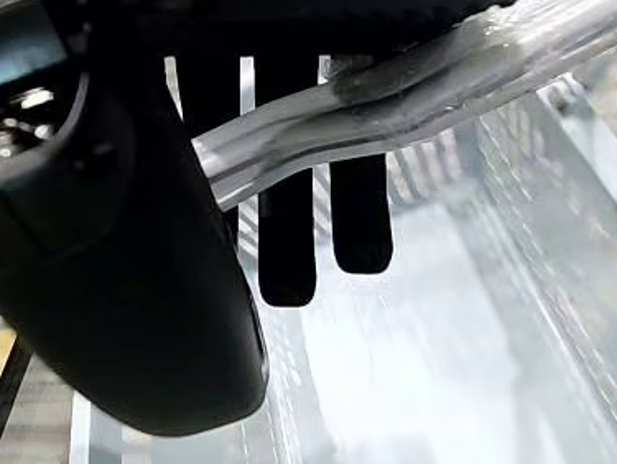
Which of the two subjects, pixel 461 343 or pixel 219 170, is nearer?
pixel 219 170

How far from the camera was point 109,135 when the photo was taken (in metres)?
0.052

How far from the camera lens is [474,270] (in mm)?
416

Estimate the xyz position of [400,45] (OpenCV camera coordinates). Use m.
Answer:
(0.015, -0.030, 0.081)

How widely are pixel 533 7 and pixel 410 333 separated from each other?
1.153 feet

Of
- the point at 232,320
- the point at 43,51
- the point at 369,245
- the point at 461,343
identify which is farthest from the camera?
the point at 461,343

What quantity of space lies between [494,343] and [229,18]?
37.0 cm

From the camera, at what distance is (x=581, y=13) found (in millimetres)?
90

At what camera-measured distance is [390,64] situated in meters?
0.087

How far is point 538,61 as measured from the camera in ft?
0.282

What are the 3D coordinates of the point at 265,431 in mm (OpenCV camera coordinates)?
(-35, 158, 398)

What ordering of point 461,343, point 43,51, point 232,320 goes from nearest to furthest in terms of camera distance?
1. point 43,51
2. point 232,320
3. point 461,343

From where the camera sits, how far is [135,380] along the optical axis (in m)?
0.073

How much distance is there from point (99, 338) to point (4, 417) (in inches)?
41.10

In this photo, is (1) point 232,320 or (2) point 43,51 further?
(1) point 232,320

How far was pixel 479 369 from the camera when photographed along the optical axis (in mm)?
379

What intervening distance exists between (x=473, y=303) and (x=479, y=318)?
0.013 meters

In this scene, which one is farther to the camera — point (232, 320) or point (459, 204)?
point (459, 204)

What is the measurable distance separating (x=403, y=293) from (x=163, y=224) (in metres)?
0.384

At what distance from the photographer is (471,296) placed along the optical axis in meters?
0.408

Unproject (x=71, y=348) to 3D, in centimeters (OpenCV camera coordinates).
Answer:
(-3.2, 1.6, 6.5)

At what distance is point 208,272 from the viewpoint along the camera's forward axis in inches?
2.75
